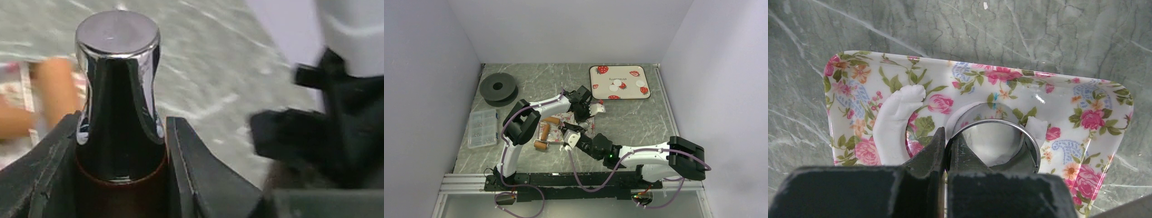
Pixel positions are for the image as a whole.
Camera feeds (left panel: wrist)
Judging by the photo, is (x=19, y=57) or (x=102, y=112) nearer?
(x=102, y=112)

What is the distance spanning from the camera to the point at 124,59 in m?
0.096

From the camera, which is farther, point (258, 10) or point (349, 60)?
point (258, 10)

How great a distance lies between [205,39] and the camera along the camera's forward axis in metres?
0.605

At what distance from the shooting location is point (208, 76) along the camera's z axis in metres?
0.568

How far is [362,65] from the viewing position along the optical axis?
0.136m

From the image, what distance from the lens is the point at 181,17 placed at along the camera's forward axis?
59.7 cm

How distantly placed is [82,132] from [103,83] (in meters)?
0.018

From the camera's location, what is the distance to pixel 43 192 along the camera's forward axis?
0.291 feet

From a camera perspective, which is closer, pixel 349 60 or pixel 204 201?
pixel 204 201

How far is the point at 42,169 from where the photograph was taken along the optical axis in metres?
0.100

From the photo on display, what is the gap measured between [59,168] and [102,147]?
11mm

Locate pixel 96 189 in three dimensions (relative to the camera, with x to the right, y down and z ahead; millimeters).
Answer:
(-23, 19, 117)

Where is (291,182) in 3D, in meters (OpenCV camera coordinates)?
(0.042, 0.031, 0.215)

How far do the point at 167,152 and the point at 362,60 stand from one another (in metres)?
0.059

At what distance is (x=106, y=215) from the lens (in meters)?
0.122

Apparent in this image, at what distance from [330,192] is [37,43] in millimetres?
414

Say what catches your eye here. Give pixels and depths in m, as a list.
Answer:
- wooden handle [118,60]: 0.096 m
